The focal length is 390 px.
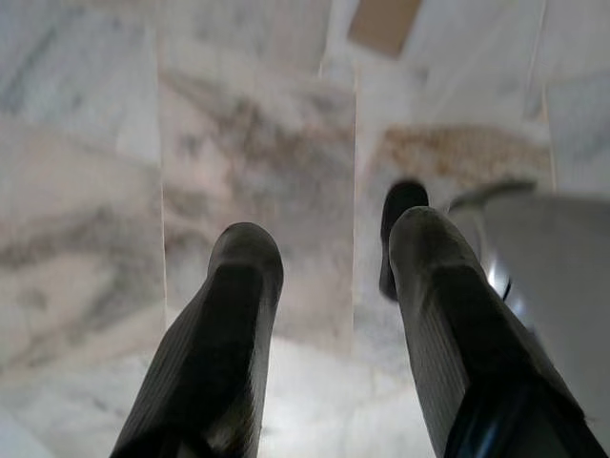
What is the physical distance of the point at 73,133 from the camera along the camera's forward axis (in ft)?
2.060

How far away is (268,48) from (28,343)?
636 mm

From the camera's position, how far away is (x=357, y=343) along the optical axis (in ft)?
2.081

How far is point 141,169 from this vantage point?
2.066 feet

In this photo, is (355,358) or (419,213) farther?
(355,358)

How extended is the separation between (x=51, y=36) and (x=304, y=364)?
666 millimetres

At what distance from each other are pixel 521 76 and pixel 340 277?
41.6 cm

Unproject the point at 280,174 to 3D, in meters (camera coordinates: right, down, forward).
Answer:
(-0.049, -0.086, 0.622)

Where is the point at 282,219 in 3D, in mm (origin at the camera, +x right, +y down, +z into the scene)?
(-46, -13, 626)

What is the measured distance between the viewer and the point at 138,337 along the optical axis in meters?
0.654

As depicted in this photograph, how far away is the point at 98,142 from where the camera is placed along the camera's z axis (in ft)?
2.059

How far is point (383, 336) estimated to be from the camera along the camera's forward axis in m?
0.632

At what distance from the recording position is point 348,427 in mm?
655

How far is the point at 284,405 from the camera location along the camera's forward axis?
65.2 centimetres

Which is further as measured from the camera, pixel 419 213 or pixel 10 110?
pixel 10 110

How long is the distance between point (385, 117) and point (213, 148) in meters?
0.275

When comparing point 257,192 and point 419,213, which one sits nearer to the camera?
point 419,213

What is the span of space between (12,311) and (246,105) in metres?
0.527

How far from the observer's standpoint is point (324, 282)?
62.7cm

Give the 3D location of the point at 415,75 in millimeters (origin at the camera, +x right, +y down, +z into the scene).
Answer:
(160, -235, 603)

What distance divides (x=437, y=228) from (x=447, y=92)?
0.582m
